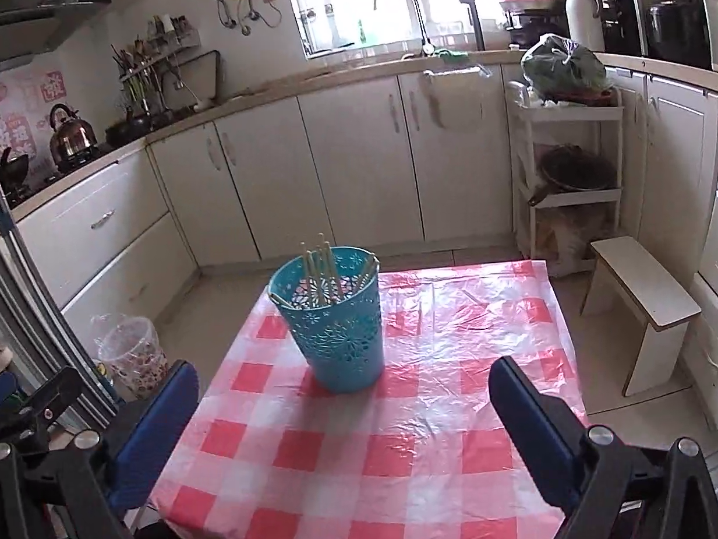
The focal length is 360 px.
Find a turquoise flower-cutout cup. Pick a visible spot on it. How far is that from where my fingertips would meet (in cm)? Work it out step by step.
Where the fingertips would meet: at (347, 362), depth ≈ 12.9 cm
Turquoise flower-cutout cup: at (332, 318), depth ≈ 37.9 cm
Forward = object depth − fingertip depth = 37.9 − 12.9 = 25.0 cm
Right of the fingertips ≈ -1.4 cm
Down from the fingertips ≈ 2.2 cm
Distance = √(forward² + right² + down²) = √(25.0² + (-1.4)² + 2.2²) = 25.1 cm
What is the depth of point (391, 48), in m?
1.521
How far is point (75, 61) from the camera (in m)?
1.363
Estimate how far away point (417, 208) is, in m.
1.380
